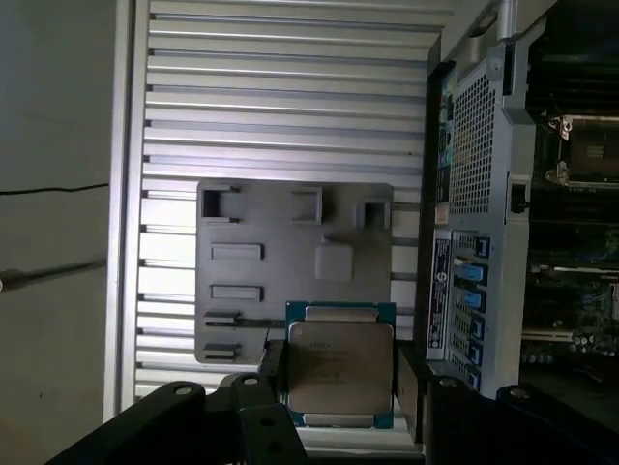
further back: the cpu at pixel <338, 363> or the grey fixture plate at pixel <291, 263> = the grey fixture plate
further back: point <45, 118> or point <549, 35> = point <45, 118>
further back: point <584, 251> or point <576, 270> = point <584, 251>
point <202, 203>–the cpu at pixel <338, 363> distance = 27.7 centimeters
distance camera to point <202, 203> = 39.0 centimeters
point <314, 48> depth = 42.6 centimeters
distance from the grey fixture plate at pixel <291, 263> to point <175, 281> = 13.6 centimeters
